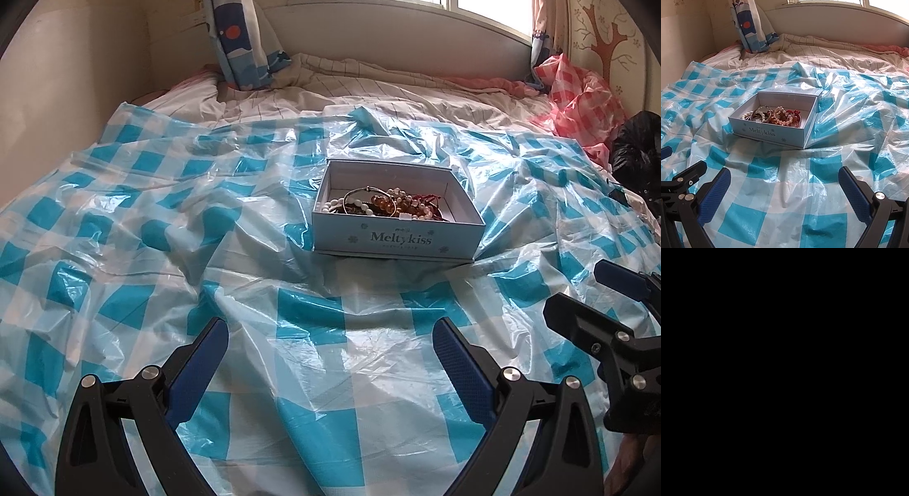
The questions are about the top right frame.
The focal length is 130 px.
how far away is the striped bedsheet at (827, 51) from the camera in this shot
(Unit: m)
approx. 0.706 metres
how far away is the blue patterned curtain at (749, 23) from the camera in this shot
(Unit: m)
approx. 0.740 metres
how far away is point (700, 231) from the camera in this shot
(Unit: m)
approx. 0.036 metres
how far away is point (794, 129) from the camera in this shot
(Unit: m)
approx. 0.234 metres
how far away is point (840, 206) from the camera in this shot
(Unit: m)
approx. 0.142 metres
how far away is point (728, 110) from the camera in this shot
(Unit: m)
approx. 0.391 metres
